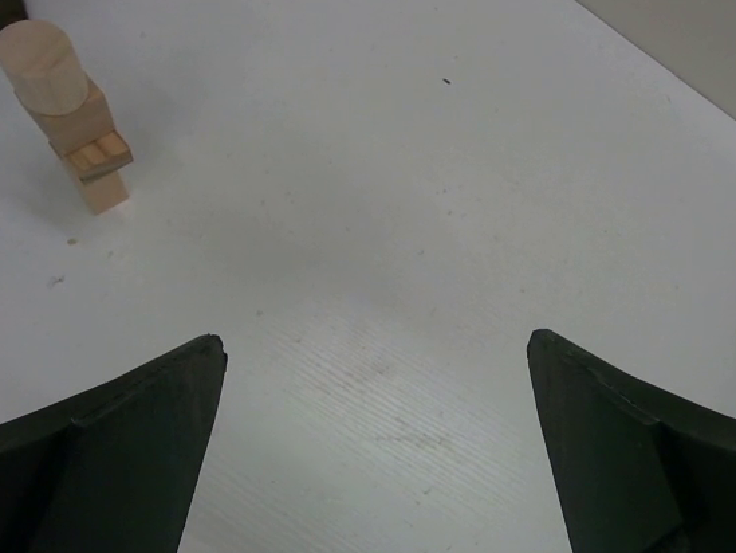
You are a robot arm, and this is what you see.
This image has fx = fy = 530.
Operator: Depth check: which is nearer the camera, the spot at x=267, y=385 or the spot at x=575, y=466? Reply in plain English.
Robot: In the depth comparison of the spot at x=267, y=385 and the spot at x=575, y=466, the closer one is the spot at x=575, y=466.
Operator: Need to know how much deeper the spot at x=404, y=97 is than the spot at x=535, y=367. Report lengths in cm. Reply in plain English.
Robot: The distance from the camera to the spot at x=404, y=97 exceeds that to the spot at x=535, y=367 by 30.8 centimetres.
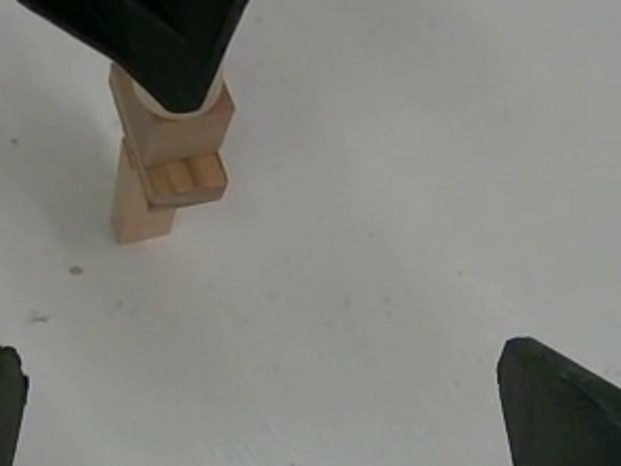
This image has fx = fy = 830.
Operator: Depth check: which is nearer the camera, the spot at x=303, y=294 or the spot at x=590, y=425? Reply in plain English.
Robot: In the depth comparison of the spot at x=303, y=294 and the spot at x=590, y=425, the closer one is the spot at x=590, y=425.
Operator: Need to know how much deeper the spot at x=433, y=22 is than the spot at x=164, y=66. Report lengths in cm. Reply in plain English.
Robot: The distance from the camera to the spot at x=433, y=22 exceeds that to the spot at x=164, y=66 by 25.5 centimetres.
